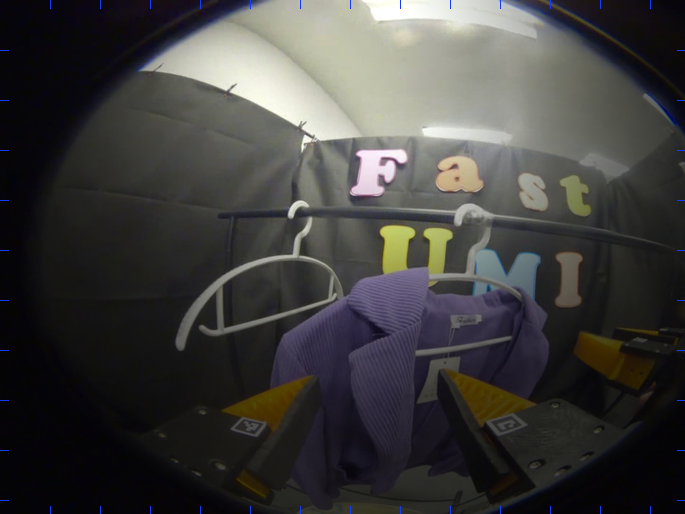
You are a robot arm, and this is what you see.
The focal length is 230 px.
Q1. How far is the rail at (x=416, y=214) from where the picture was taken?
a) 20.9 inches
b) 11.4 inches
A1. b

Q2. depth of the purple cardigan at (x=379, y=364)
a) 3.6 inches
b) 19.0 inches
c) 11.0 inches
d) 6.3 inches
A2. d

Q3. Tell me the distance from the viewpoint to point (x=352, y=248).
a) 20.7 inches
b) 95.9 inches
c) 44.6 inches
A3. c

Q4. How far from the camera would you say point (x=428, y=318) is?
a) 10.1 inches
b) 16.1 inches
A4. a

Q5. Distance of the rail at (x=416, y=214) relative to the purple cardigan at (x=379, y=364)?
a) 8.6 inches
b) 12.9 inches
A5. a

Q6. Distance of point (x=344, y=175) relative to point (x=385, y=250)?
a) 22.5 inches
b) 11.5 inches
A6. a

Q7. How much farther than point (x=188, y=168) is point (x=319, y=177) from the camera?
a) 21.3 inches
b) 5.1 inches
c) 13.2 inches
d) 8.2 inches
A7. a

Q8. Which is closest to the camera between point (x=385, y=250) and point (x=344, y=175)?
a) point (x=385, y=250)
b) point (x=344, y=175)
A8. a

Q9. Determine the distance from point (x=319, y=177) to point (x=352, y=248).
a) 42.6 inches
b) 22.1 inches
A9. b

